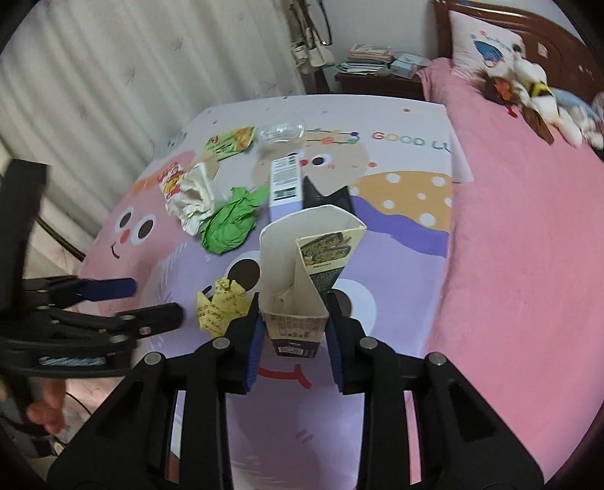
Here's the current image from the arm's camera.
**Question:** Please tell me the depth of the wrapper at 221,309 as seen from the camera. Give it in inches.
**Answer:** 7.3

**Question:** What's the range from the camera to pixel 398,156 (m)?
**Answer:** 0.276

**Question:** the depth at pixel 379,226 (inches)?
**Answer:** 9.0

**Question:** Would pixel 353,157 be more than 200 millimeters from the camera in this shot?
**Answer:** yes

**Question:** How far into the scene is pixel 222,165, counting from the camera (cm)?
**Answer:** 37.5

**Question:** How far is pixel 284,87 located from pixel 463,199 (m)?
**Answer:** 0.930

